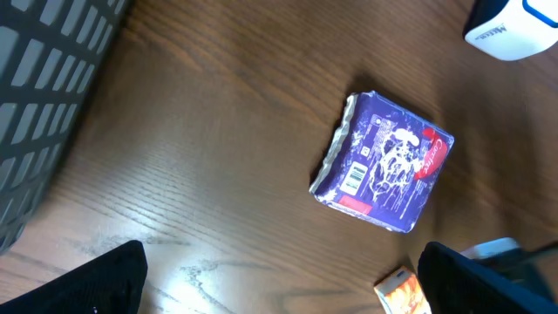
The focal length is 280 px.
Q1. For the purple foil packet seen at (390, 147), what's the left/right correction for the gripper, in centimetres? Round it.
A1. 12 cm to the right

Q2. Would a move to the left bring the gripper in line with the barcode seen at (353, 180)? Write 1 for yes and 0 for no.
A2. 0

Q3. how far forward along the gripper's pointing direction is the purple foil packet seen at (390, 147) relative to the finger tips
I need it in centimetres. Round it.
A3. 20 cm

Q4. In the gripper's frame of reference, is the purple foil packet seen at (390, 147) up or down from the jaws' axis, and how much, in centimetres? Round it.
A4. 5 cm down

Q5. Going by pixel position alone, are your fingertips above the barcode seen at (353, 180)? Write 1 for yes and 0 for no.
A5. 0

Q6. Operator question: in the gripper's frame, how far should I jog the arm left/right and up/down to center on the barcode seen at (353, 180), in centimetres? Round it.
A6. 8 cm to the right, 8 cm down

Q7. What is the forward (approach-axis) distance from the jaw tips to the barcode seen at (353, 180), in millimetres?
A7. 185 mm

